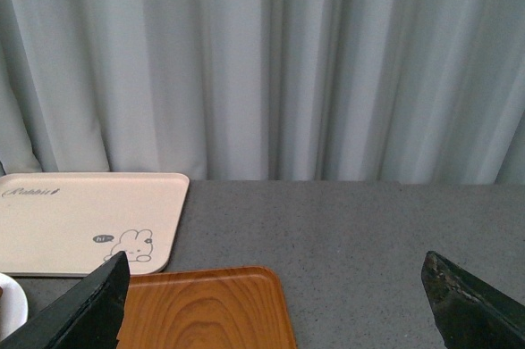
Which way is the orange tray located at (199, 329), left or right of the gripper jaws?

left

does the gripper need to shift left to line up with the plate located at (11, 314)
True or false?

true

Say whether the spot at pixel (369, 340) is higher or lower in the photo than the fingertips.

lower

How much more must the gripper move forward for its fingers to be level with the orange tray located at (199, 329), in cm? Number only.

18.9

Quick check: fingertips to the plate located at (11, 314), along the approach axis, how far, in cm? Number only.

19.5

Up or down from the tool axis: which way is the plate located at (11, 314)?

down

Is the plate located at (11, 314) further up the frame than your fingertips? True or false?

false

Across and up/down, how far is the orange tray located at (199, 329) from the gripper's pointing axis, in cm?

left: 5.4, down: 28.2

